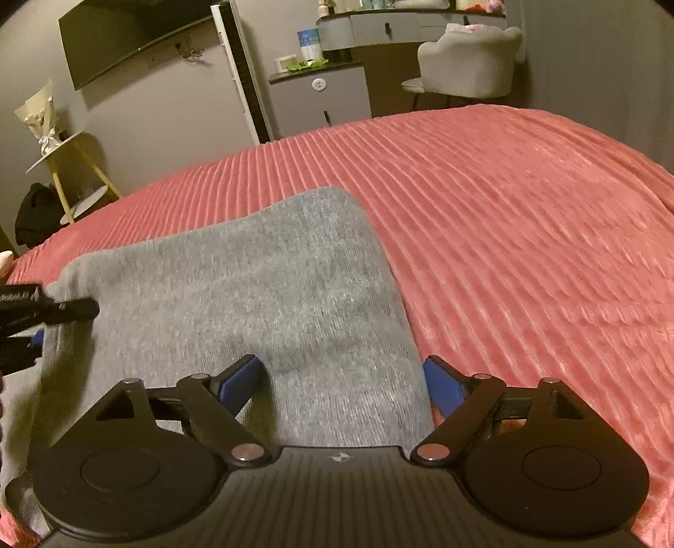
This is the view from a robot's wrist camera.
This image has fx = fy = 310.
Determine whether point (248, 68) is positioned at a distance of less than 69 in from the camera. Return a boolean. True
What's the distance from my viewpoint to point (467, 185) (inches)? Looks like 10.3 in.
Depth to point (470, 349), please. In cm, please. It's roughly 15.8 cm from the lens.
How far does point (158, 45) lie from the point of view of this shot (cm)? Depth: 106.7 cm.
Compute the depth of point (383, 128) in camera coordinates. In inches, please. Its depth is about 15.8 in.
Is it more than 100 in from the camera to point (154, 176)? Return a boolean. False
